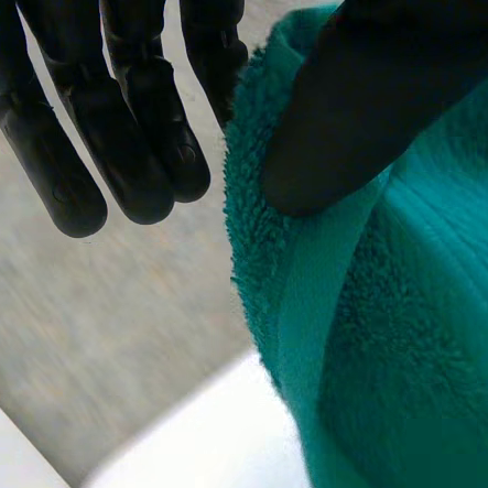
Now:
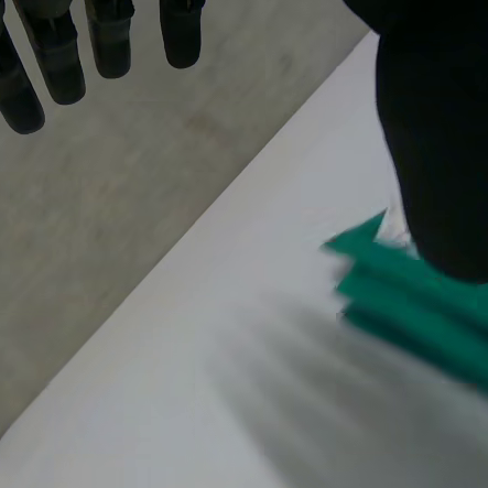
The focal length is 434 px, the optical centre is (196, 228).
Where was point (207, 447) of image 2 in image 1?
out of view
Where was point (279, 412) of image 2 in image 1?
out of view
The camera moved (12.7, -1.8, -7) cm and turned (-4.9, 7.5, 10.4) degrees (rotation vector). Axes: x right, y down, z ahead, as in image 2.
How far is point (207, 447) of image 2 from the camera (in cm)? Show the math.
In image 1: out of view, so can't triangulate
Depth: about 30.3 cm
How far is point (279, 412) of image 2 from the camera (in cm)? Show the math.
In image 1: out of view, so can't triangulate
Depth: about 27.9 cm
